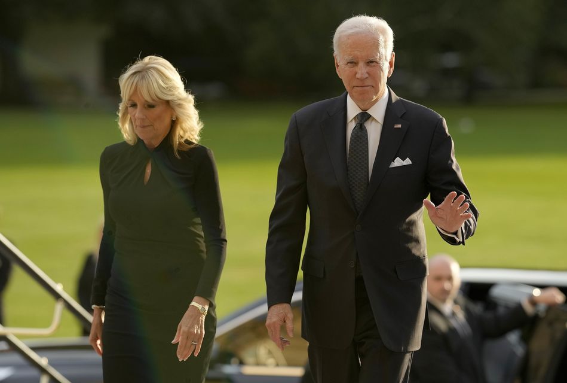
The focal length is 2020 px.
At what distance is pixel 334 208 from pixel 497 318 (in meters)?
6.61

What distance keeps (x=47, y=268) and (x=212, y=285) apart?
26.9 m

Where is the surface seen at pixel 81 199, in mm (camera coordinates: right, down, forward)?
(-5191, 207, 51937)

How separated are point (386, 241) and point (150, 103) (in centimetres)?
111

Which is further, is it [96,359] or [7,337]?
[96,359]

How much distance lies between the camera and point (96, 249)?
58.1 ft

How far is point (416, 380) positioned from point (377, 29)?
207 inches

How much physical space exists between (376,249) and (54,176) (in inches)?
2145

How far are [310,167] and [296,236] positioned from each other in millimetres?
302

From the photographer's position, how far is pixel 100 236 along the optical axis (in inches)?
642

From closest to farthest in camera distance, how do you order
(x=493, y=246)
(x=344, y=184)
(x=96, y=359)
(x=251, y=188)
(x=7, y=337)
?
(x=344, y=184), (x=7, y=337), (x=96, y=359), (x=493, y=246), (x=251, y=188)

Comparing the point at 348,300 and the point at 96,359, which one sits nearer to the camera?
the point at 348,300

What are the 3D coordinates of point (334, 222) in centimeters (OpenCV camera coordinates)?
(17, 10, 679)

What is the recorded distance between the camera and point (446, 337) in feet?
41.4

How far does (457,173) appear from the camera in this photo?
6664 mm

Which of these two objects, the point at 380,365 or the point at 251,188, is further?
the point at 251,188

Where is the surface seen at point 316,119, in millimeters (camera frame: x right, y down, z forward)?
(116, -249, 6984)

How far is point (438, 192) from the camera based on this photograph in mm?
6684

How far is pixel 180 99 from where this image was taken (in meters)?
7.34

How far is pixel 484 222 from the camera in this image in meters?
45.4

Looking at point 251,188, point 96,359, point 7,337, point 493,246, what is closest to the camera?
point 7,337

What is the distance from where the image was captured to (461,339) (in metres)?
12.7

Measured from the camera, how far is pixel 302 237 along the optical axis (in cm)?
709
